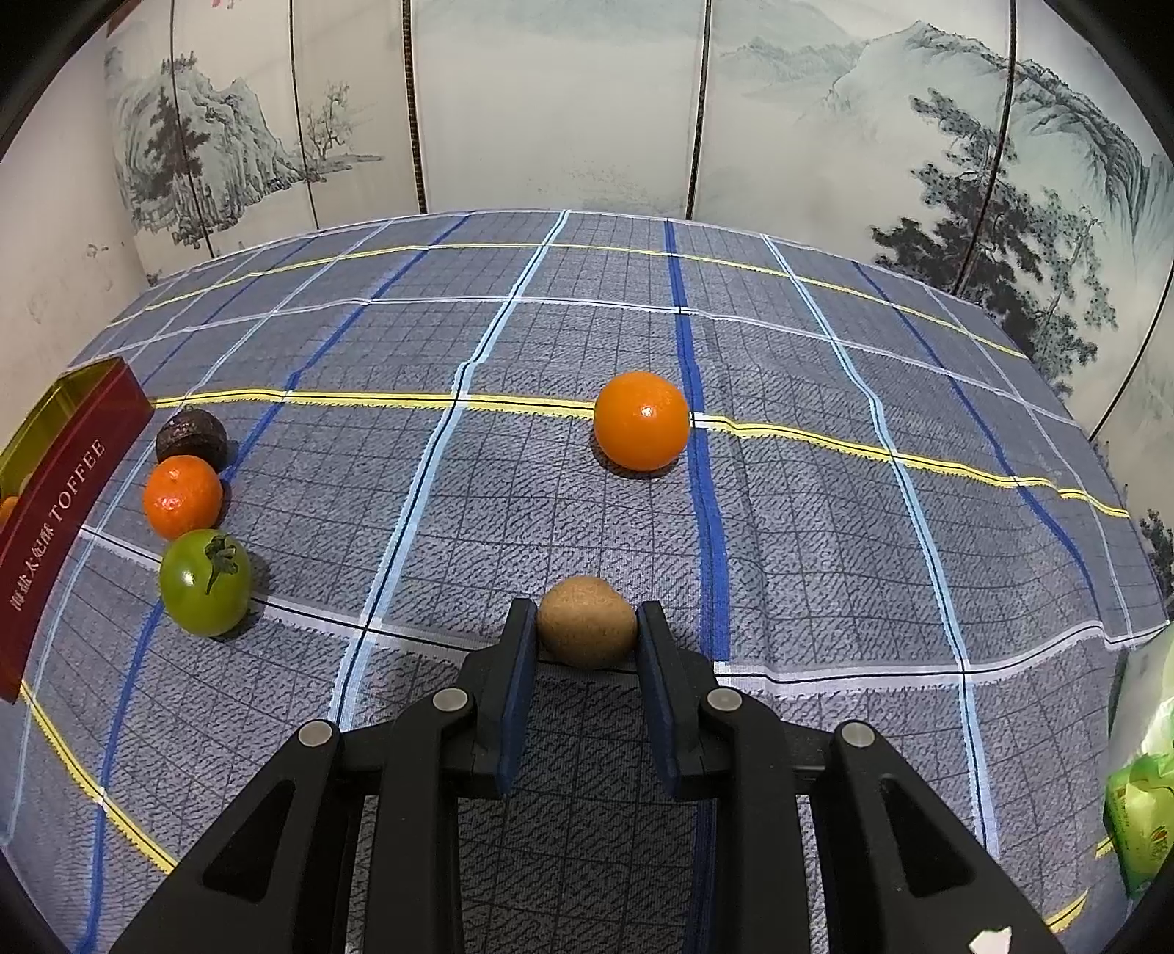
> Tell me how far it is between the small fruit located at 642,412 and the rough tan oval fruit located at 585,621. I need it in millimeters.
74 millimeters
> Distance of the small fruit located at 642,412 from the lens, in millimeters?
I'd estimate 147 millimeters.
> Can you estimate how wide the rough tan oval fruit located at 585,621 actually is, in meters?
0.026 meters, roughly.
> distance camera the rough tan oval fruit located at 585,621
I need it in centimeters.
I'd say 10.7 centimeters.
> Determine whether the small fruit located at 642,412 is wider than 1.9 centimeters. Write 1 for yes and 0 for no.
1
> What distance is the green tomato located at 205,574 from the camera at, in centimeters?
About 10.1 centimeters from the camera.
